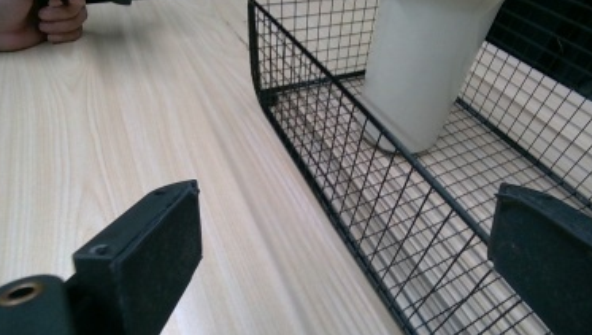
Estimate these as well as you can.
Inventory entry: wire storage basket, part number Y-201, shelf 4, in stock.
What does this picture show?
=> A robot gripper's open jaws are over a light wood-grain surface beside a black wire mesh basket with a pale cup-like container in it, and part of a hand is visible at the top left.
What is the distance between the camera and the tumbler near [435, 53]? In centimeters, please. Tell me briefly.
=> The camera is 23 centimeters from the tumbler near [435, 53].
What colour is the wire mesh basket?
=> Black
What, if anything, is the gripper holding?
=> The gripper isn't holding anything.
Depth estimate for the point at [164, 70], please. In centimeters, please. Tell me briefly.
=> About 39 centimeters from the camera.
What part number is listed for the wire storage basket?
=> The part number listed is Y-201.
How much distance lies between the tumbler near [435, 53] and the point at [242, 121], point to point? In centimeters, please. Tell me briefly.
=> Around 18 centimeters.
